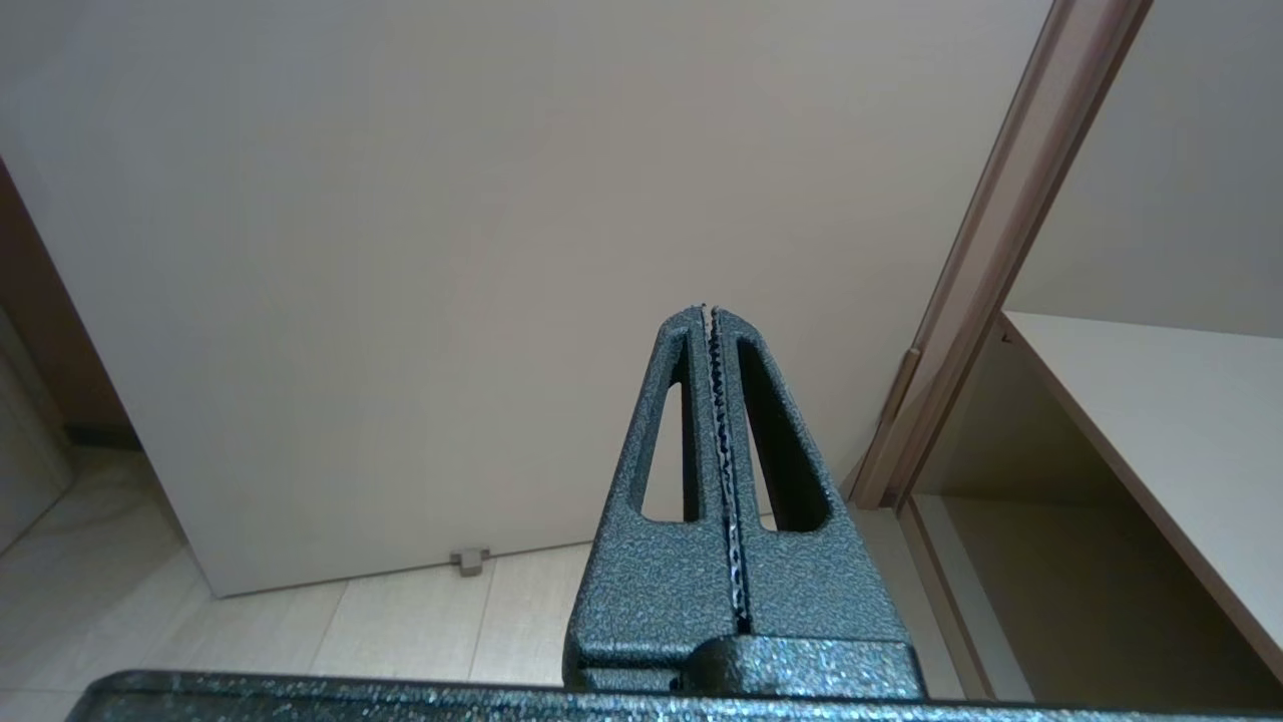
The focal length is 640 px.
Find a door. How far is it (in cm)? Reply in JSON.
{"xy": [401, 250], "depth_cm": 59.7}
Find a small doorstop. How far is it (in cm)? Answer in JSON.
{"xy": [468, 561], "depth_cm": 84.0}
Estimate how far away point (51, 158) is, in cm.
46.8
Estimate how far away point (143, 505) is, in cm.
90.7
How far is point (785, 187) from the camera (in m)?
0.645
